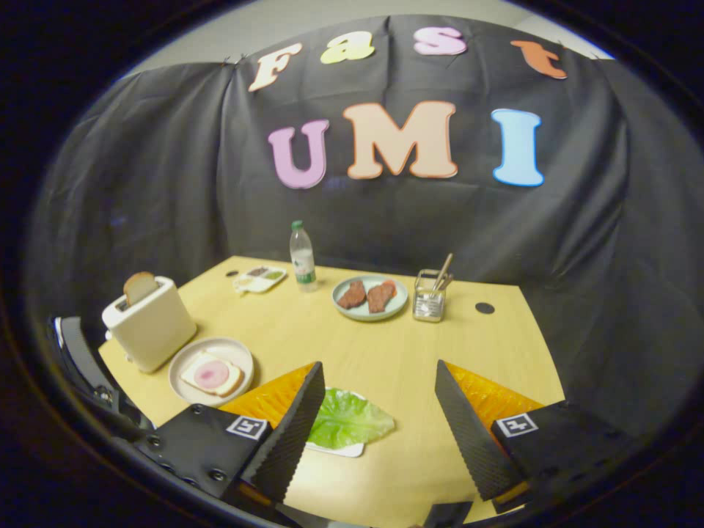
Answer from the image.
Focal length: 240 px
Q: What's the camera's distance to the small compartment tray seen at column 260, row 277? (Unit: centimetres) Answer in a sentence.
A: The small compartment tray seen at column 260, row 277 has a depth from the camera of 81.3 centimetres.
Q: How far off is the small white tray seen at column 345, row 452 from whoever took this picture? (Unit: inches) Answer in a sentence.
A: The small white tray seen at column 345, row 452 lies at roughly 9.5 inches from the camera.
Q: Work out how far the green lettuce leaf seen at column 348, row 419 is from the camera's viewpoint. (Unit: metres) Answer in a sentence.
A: Measured from the camera, the green lettuce leaf seen at column 348, row 419 is 0.296 metres away.
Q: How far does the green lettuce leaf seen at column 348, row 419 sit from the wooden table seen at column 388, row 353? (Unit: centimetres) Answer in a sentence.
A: The distance of the wooden table seen at column 388, row 353 from the green lettuce leaf seen at column 348, row 419 is about 20.0 centimetres.
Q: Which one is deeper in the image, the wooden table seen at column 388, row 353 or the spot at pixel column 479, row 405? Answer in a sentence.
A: Ranking the spot at pixel column 479, row 405 and the wooden table seen at column 388, row 353 by depth, the farther comes out as the wooden table seen at column 388, row 353.
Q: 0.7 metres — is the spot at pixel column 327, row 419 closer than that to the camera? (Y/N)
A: Y
